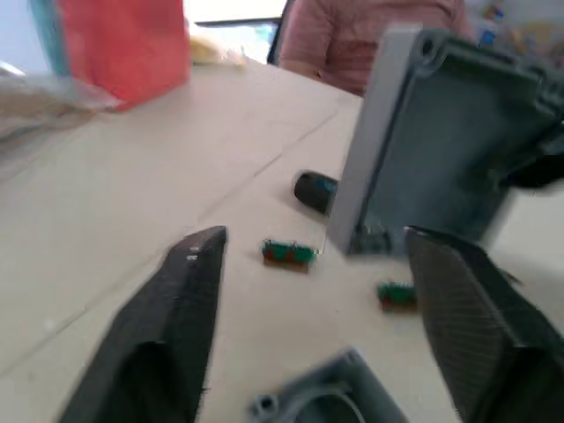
Operator: is the point at (x=348, y=404) closer than 0.09m to the camera
Answer in JSON.
Robot: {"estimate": false}
Operator: is the point at (x=306, y=216) closer than 0.5m to the camera
Answer in JSON.
Robot: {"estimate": true}
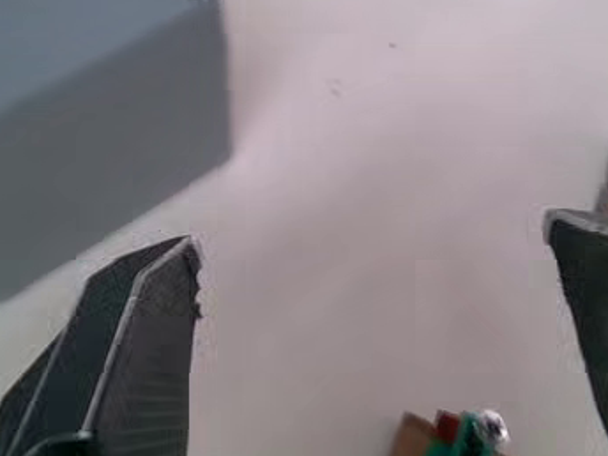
Operator: is the point at (x=103, y=121) closer than 0.07m to the camera
Answer in JSON.
Robot: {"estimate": false}
Operator: is the point at (x=119, y=278) closer than 0.034m to the camera
Answer in JSON.
Robot: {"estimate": false}
